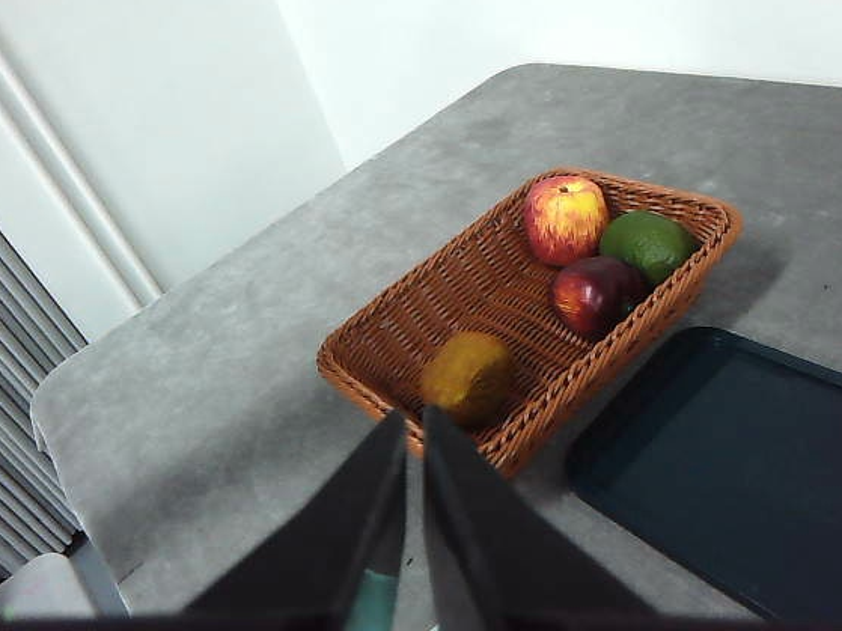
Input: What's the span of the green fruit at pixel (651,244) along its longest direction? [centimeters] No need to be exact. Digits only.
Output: 6
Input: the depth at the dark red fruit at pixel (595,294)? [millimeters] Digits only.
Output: 472
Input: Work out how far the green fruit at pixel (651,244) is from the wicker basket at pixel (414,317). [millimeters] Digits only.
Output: 191
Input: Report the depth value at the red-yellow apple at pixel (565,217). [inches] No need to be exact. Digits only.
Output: 21
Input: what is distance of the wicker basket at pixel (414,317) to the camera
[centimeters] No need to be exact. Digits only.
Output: 56
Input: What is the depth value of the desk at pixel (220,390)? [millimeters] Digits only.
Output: 613
